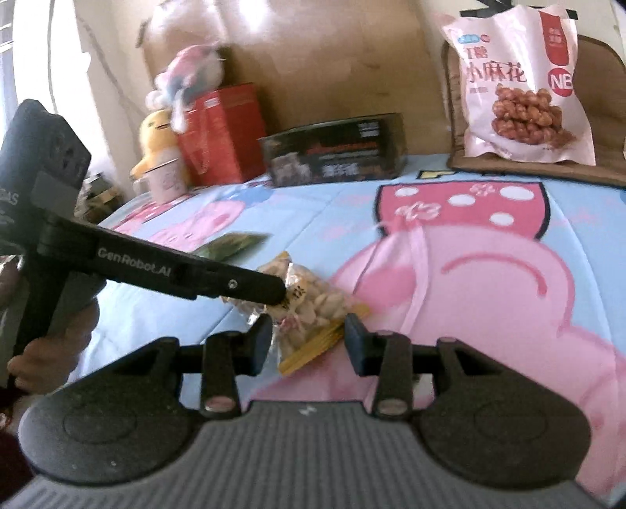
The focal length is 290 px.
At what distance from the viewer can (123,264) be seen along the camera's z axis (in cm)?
11.0

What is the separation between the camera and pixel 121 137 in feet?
2.511

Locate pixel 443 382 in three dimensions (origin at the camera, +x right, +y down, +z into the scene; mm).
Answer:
(37, 35, 66)

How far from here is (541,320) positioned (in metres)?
0.120

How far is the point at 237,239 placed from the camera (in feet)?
0.972

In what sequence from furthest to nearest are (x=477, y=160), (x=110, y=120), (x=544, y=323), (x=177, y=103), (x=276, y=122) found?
(x=110, y=120) → (x=276, y=122) → (x=177, y=103) → (x=477, y=160) → (x=544, y=323)

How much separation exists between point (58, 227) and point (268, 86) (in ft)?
1.848

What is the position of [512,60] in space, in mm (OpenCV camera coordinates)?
(281, -260, 253)

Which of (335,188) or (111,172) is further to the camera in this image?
(111,172)

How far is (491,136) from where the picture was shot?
0.331m

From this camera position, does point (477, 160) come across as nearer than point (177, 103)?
Yes

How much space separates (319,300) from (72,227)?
0.123 metres

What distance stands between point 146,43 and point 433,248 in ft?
3.051

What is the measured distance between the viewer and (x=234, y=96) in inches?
19.56

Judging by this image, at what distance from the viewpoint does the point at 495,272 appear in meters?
0.163

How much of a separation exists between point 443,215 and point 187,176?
0.597m

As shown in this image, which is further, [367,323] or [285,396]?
[367,323]

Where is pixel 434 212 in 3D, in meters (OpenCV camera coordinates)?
(0.120, -0.036, 0.251)

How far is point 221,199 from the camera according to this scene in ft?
1.557

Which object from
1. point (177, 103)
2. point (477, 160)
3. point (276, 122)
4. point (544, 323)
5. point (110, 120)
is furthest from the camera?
point (110, 120)

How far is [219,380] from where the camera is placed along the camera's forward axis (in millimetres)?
67

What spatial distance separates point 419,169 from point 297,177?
0.588 feet

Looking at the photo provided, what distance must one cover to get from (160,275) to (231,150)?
0.460m
